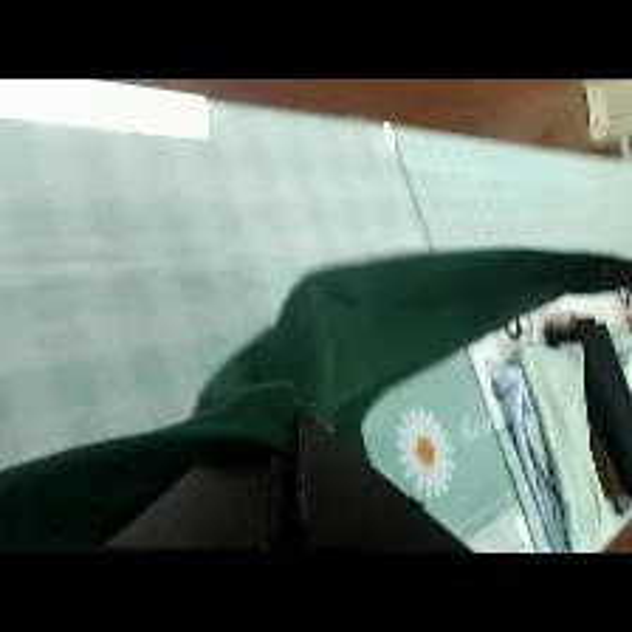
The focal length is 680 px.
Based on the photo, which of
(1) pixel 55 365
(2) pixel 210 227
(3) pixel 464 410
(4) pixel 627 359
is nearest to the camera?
(1) pixel 55 365

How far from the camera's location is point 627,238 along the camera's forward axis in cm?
163.2

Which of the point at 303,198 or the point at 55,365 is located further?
the point at 303,198

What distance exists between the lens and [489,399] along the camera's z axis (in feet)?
3.347

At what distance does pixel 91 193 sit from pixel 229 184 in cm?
18.0

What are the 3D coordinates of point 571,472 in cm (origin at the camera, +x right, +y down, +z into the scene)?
(44.3, 23.3, 108.4)

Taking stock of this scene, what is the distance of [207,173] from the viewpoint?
760 mm

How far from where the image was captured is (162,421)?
625 mm

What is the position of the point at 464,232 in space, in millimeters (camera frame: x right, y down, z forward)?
(278, -155, 1111)

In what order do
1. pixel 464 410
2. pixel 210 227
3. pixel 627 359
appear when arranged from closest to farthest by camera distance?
pixel 210 227 < pixel 464 410 < pixel 627 359

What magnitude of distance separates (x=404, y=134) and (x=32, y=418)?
763 millimetres

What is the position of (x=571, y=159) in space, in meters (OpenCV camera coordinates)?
(0.628, -0.381, 1.536)

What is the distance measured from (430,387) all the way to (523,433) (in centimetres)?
22.1

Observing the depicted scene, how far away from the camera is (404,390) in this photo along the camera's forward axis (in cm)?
89.1

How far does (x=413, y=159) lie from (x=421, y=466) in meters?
0.492

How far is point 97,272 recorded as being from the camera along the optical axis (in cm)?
62.5

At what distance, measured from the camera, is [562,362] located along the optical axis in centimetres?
117.6

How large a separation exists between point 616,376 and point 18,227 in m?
1.045

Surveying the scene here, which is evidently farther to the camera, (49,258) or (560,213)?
(560,213)

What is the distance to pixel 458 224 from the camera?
1107 millimetres

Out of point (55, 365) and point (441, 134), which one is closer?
point (55, 365)

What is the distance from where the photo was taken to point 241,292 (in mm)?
740

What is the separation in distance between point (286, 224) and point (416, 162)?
35.4 cm
